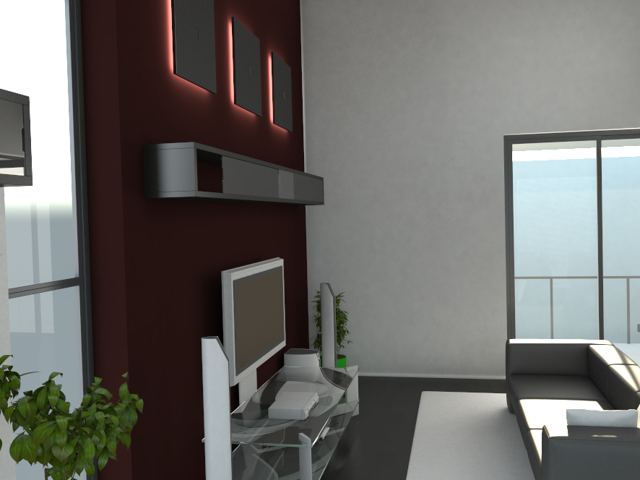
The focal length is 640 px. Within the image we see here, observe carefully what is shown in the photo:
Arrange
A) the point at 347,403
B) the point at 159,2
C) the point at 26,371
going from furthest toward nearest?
the point at 347,403 → the point at 159,2 → the point at 26,371

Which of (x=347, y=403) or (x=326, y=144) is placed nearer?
(x=347, y=403)

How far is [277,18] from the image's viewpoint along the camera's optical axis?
6439 millimetres

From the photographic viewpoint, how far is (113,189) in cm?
336

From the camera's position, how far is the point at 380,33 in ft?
23.8

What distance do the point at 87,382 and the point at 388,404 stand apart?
3.57 meters

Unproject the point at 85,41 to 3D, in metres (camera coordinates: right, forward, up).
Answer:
(-1.23, 3.36, 1.04)

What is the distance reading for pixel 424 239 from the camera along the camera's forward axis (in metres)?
7.24

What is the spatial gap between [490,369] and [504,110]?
9.40 feet

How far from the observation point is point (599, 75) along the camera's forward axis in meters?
6.80

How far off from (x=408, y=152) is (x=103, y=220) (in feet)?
14.8

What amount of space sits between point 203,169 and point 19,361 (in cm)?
197

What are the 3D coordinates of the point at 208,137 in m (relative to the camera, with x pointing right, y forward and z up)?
(-0.79, 4.55, 0.73)

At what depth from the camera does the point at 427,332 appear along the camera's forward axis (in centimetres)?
727

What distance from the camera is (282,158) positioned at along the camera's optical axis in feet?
21.4

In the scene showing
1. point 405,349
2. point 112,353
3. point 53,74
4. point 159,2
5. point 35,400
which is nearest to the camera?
point 35,400

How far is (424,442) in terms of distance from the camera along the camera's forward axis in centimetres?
518

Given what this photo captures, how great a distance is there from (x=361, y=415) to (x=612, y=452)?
9.61ft

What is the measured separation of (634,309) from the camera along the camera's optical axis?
6939 millimetres

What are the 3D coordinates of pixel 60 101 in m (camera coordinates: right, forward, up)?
(-1.30, 3.19, 0.69)

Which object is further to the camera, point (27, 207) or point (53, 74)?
point (53, 74)

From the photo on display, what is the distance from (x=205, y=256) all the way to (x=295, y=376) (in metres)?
1.79
